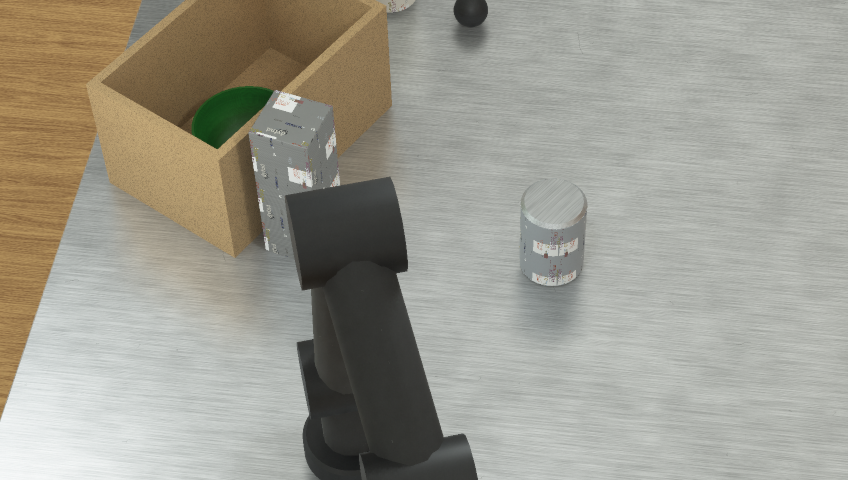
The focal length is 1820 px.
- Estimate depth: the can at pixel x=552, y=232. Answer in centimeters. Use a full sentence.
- The scene depth at the can at pixel x=552, y=232 is 200 cm.
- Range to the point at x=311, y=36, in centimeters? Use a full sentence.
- The point at x=311, y=36 is at a depth of 226 cm.
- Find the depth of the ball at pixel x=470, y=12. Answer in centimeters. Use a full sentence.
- Along the camera's viewing axis, the ball at pixel x=470, y=12 is 232 cm out.
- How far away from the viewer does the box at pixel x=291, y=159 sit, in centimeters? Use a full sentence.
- Judging by eye, the box at pixel x=291, y=159 is 197 cm from the camera.
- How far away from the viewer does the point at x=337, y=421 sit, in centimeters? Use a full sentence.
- The point at x=337, y=421 has a depth from the camera of 186 cm.
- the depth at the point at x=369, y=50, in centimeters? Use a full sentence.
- The picture puts the point at x=369, y=50 at a depth of 215 cm.
